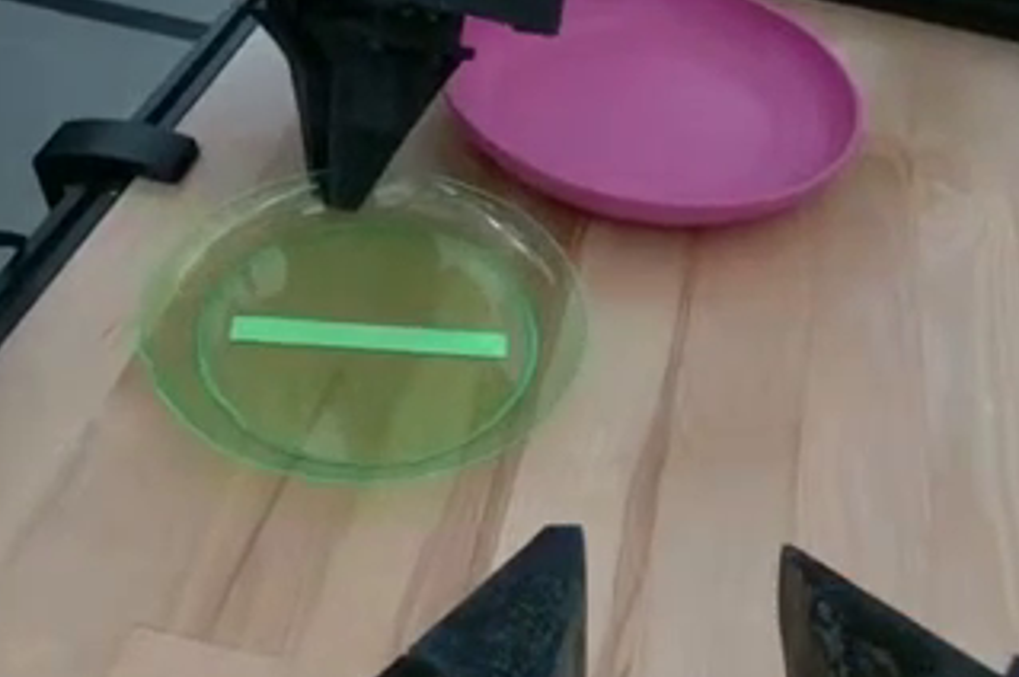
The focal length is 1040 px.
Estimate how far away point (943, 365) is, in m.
0.40
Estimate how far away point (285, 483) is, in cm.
32.8
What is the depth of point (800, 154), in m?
0.46
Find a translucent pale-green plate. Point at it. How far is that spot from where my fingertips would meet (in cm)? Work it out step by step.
Where the fingertips would meet: pixel (666, 563), depth ~ 10.9 cm
Translucent pale-green plate: pixel (359, 333), depth ~ 37.4 cm
Forward = object depth - fingertip depth = 37.4 - 10.9 = 26.5 cm
Right of the fingertips ~ -8.5 cm
Down from the fingertips ~ -3.8 cm
Total distance = sqrt(forward**2 + right**2 + down**2) = sqrt(26.5**2 + (-8.5)**2 + (-3.8)**2) = 28.1 cm
